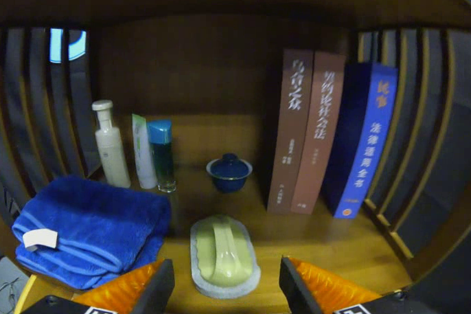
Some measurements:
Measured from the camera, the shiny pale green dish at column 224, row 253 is 21 cm away.
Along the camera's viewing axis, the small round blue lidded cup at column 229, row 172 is 36 cm out.
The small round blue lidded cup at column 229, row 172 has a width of 7 cm.
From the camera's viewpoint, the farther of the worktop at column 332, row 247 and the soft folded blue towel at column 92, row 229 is the worktop.
